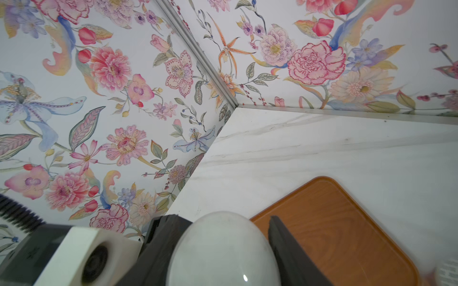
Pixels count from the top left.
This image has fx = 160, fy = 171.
Prompt: How far to go forward till I'm level with the tray located at (x=353, y=252)? Round it.
Response: 12 centimetres

Prompt: sideways + vertical offset from gripper axis to the tray located at (x=353, y=252)
Round it.
Response: right by 25 centimetres, down by 24 centimetres

